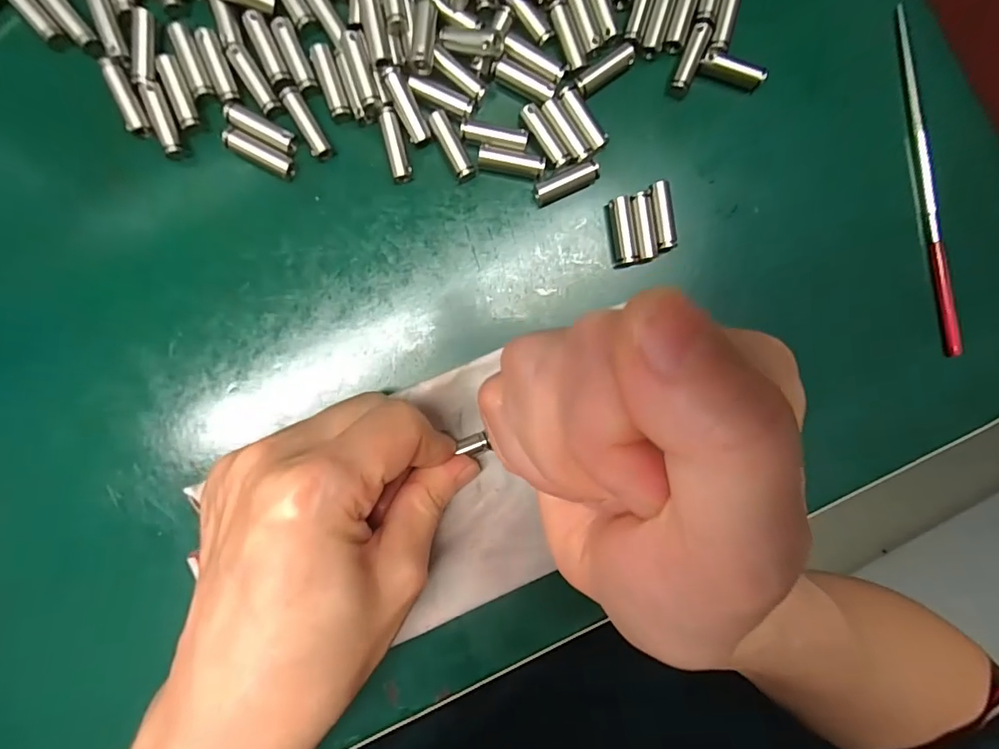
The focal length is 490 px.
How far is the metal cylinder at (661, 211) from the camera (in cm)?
18.6
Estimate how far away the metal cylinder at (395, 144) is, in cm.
17.7
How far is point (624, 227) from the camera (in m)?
0.182
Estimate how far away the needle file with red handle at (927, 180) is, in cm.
19.4
